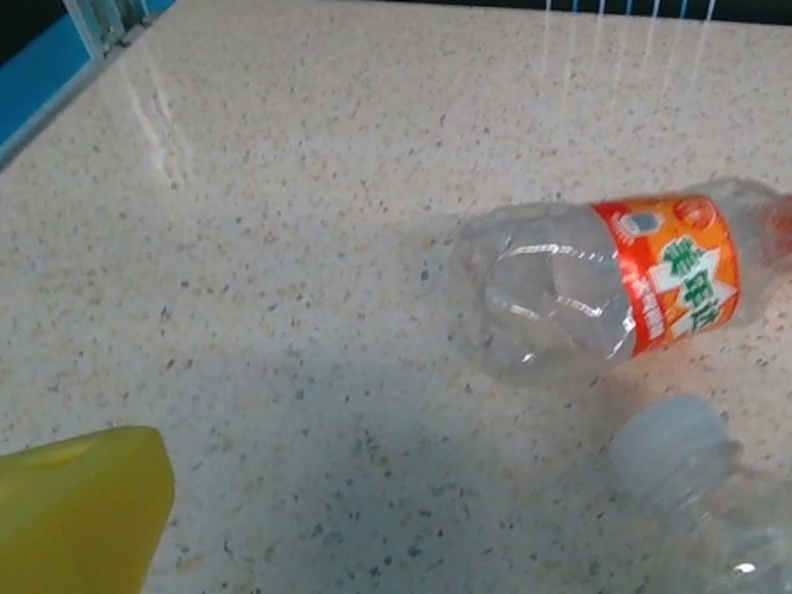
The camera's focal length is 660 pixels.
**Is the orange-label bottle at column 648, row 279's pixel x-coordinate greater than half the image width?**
Yes

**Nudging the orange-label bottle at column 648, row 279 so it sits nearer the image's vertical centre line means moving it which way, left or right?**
Left

